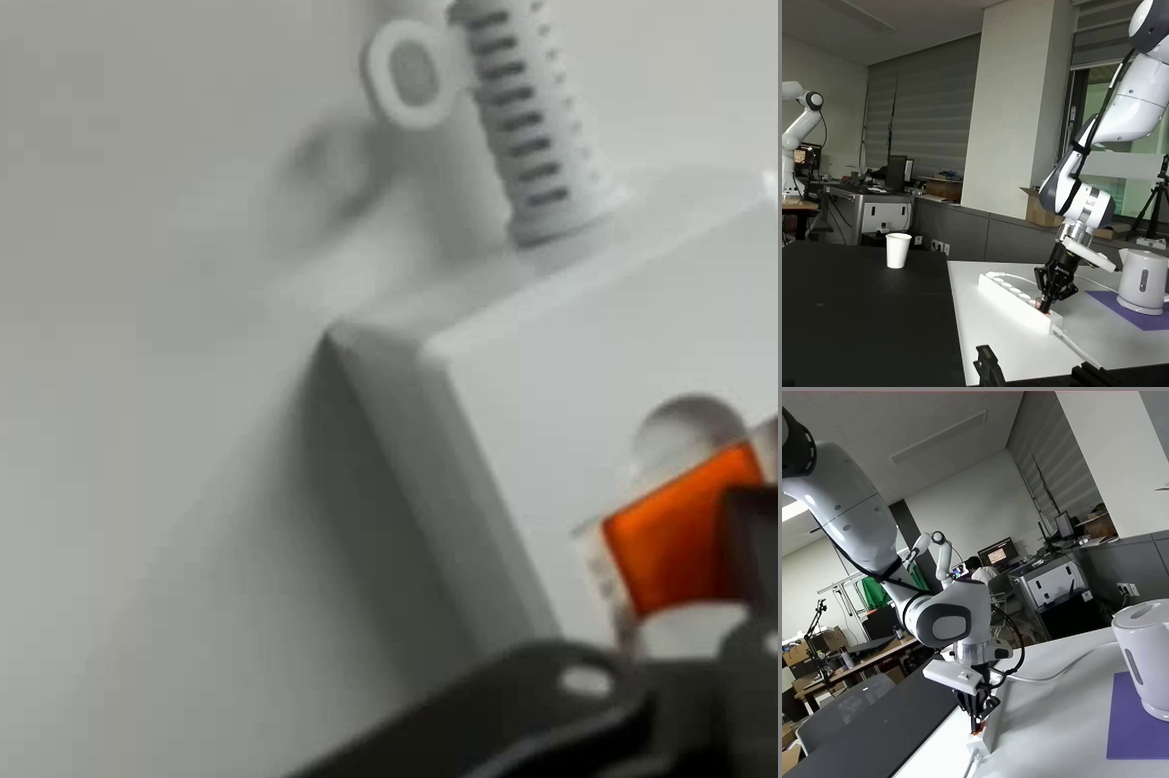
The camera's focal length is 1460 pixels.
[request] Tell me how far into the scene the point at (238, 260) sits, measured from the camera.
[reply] ~7.4 inches
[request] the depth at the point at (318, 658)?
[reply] ~7.7 inches
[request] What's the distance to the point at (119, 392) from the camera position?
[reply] ~7.3 inches
